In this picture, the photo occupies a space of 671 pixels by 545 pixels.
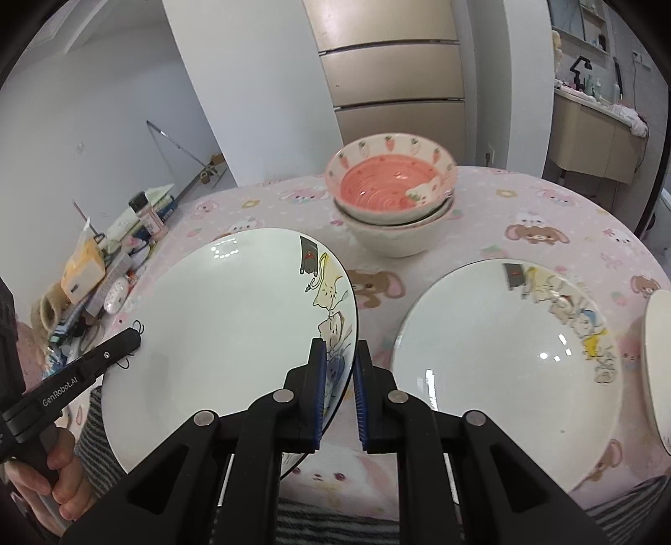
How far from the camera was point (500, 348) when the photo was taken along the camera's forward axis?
0.556 ft

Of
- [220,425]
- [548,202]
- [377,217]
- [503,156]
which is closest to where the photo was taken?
[220,425]

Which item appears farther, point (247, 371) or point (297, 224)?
point (297, 224)

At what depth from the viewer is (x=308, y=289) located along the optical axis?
0.542 feet

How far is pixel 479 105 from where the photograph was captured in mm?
1041

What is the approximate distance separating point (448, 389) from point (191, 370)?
19.2 cm

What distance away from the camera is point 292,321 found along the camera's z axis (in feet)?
0.54

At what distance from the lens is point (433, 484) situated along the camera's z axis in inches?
1.65

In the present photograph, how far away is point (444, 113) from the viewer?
2.547ft

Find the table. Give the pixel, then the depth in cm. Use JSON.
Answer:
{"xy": [524, 201], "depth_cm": 28.3}

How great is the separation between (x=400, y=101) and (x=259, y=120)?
3.239 ft

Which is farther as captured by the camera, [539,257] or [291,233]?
[539,257]

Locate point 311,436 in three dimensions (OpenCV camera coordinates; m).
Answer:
(-0.007, 0.045, 0.064)

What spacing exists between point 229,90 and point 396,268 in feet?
5.43

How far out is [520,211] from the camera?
0.27 m

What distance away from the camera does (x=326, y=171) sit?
227mm

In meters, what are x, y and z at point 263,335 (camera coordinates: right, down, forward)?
(-0.049, 0.038, 0.170)

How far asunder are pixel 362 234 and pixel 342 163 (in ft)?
0.28
